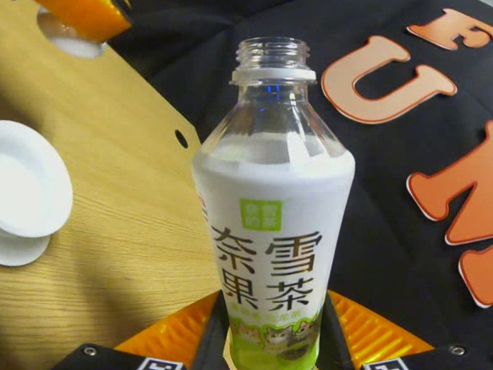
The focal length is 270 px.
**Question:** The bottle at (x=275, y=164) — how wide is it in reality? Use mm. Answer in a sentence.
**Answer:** The physical width of the bottle at (x=275, y=164) comes out to 49 millimetres.

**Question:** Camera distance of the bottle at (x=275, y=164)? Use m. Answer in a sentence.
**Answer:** From the lens, the bottle at (x=275, y=164) is about 0.076 metres away.

